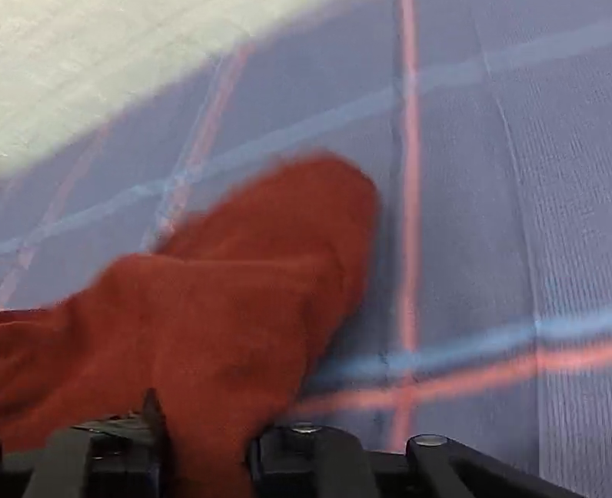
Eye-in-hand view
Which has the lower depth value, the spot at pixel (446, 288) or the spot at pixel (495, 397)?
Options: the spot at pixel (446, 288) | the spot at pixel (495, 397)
the spot at pixel (495, 397)
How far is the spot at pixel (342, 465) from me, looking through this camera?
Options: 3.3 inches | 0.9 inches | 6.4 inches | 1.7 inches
3.3 inches
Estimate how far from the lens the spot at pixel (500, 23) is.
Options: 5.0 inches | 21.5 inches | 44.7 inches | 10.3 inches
10.3 inches
